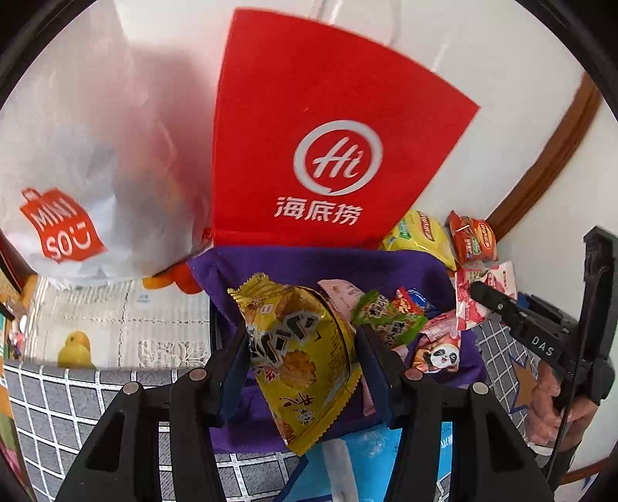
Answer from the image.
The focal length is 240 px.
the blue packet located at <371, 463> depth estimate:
13.7 centimetres
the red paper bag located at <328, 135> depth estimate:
17.7 centimetres
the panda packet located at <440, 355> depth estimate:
24.1 centimetres
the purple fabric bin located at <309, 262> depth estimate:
29.2 centimetres
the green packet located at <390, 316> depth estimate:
23.3 centimetres
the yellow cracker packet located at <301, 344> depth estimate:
9.5 centimetres
